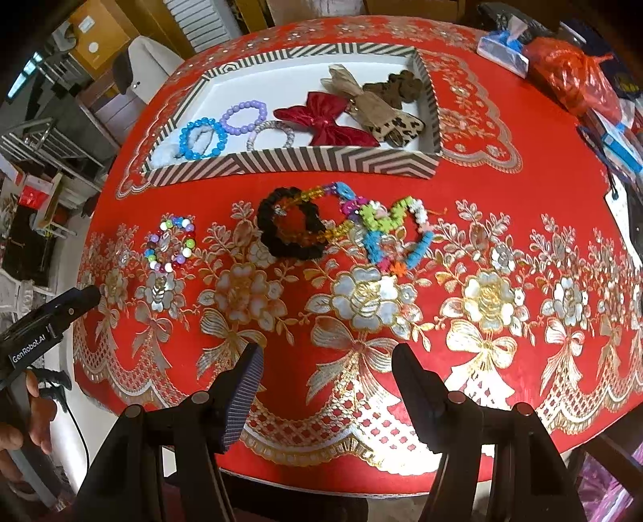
Distance (the striped box at pixel (289, 159), the red bow at pixel (328, 123)) - 2.3 inches
the surface at (492, 312) or the red bow at pixel (328, 123) in front - The surface at (492, 312)
the black scrunchie at pixel (289, 229) compared to the surface at (129, 251), nearer - The black scrunchie at pixel (289, 229)
the striped box at pixel (289, 159) depth estimate - 7.6 inches
